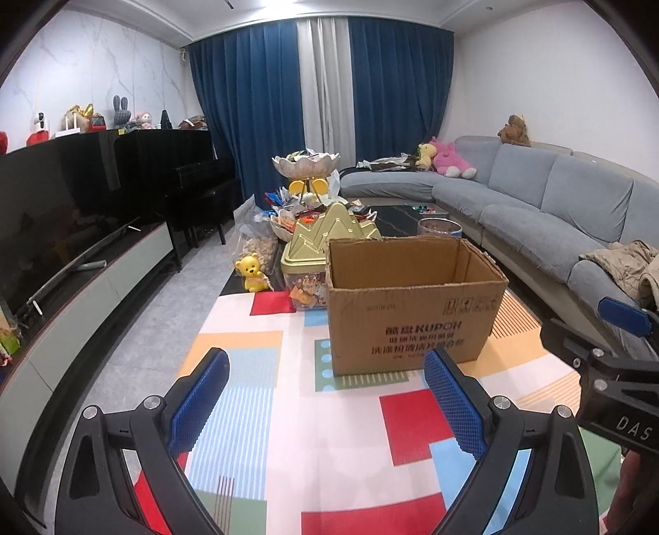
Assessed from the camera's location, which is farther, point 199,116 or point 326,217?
point 199,116

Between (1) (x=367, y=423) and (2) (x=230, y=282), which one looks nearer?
(1) (x=367, y=423)

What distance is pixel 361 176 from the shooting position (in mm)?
1976

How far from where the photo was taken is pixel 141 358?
0.90 m

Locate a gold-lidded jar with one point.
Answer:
[325, 238]

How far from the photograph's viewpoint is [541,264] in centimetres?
77.2

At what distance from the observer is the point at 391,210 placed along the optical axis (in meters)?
1.09

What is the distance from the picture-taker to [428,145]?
2.27 m

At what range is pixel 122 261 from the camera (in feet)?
3.35

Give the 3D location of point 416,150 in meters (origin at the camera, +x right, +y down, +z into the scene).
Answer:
(1.009, -1.456, 2.448)

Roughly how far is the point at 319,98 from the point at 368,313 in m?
2.69

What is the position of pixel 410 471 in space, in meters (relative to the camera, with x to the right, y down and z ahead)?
(0.093, 0.214, 0.212)

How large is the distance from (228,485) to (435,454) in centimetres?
24.3

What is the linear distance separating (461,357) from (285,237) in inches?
18.28

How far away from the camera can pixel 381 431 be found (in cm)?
26.5

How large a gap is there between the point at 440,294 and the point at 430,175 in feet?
7.02

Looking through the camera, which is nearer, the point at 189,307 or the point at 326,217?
the point at 326,217

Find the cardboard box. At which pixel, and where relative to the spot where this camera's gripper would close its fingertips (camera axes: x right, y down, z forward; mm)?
(416,304), offset (103, -6, 145)

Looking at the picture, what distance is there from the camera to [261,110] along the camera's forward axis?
2.15 metres
